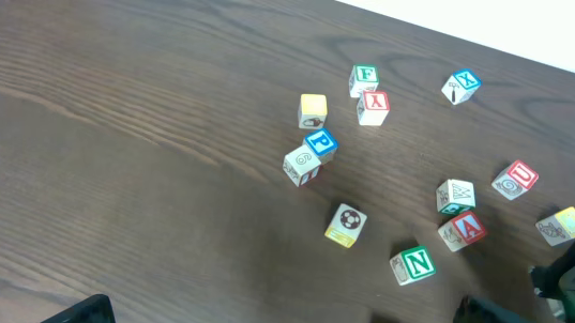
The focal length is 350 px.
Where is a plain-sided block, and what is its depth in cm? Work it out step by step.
Pixel: (347, 224)
Edge pixels: (337, 241), (355, 209)
Size in pixels = √((355 − 337)² + (241 − 209)²) = 37 px
Actual size ≈ 3.8 cm
Depth = focal length × actual size ÷ size in pixels = 350 × 3.8 ÷ 37 = 35.9 cm
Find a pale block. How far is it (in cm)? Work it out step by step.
Pixel: (302, 164)
Edge pixels: (287, 175), (315, 156)
Size in pixels = √((315 − 287)² + (175 − 156)²) = 34 px
Actual size ≈ 3.9 cm
Depth = focal length × actual size ÷ size in pixels = 350 × 3.9 ÷ 34 = 40.1 cm
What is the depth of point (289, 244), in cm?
37.1
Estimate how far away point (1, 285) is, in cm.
32.9
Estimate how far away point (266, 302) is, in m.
0.343
